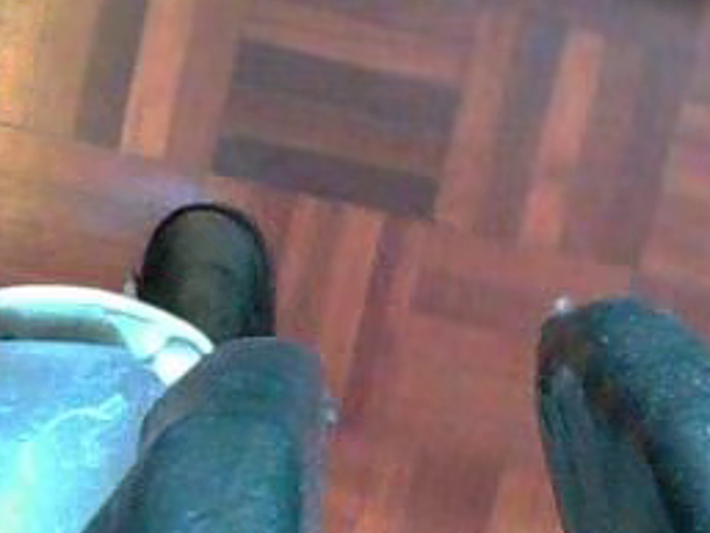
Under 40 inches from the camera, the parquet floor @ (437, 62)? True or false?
true
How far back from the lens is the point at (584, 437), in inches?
approx. 3 inches
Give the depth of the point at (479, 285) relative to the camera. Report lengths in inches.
approx. 26 inches
